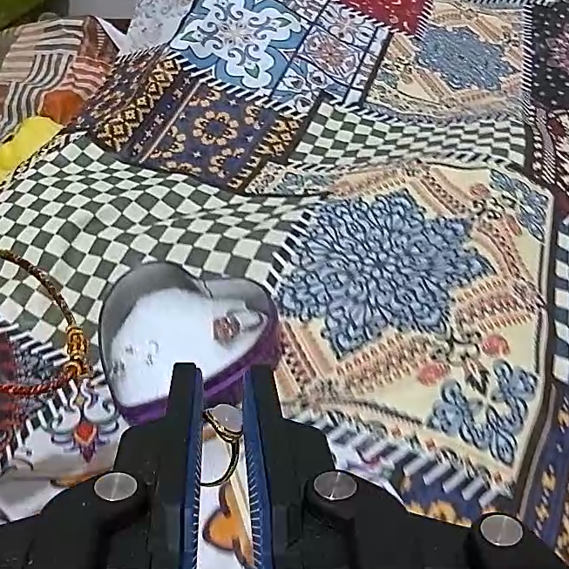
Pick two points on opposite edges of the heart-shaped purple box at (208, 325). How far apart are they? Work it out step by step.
Physical size: about 10.0 cm
Edge pixels: (100, 353), (276, 308)
Apparent size = sqrt((276 - 100)^2 + (353 - 308)^2) = 182 px
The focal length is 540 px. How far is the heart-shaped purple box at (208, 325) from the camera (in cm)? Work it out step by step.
Distance = focal length * physical size / apparent size = 540 * 10.0 / 182 = 29.7 cm
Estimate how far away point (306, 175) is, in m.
0.44
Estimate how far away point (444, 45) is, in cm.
57.2
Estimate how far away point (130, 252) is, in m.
0.37
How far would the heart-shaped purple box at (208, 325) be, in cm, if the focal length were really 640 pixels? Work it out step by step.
Distance = focal length * physical size / apparent size = 640 * 10.0 / 182 = 35.2 cm
